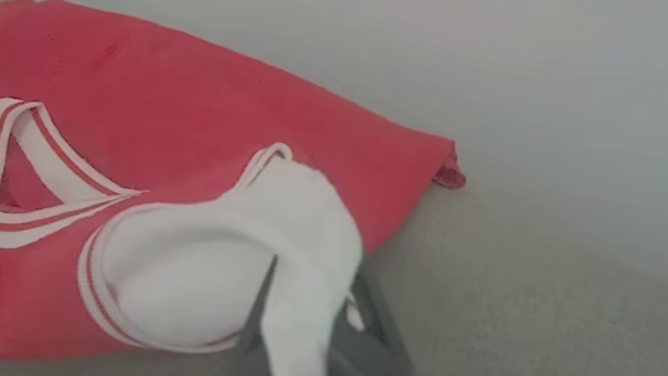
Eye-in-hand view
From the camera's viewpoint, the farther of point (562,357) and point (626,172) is point (626,172).
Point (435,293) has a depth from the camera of 12 inches.
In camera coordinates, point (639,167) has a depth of 17 inches.
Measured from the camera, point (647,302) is 12 inches away.
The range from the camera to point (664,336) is 12 inches.
